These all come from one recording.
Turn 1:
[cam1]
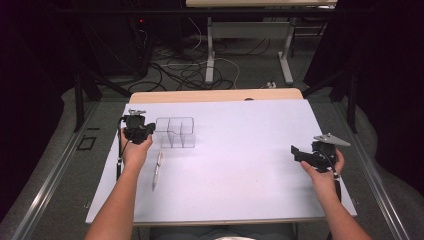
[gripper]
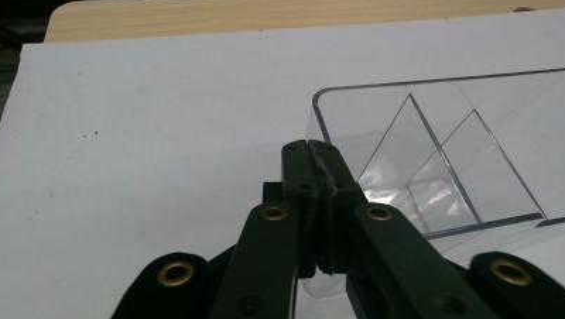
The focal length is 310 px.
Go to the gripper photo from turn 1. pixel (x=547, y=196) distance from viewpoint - 218 mm.
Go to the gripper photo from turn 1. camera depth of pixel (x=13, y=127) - 219 mm.
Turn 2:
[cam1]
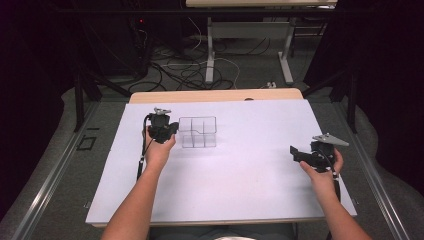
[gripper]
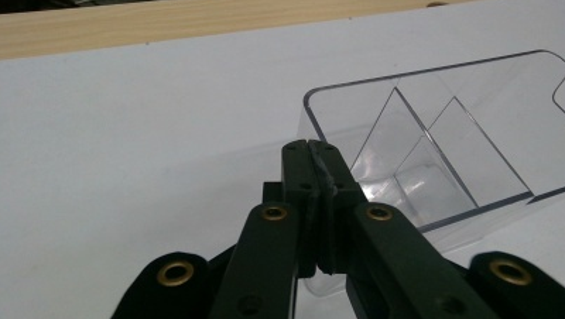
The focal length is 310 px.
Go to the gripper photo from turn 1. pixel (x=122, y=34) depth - 308 mm.
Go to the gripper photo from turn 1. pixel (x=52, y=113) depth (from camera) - 228 mm.
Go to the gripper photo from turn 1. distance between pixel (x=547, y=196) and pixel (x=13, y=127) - 387 mm.
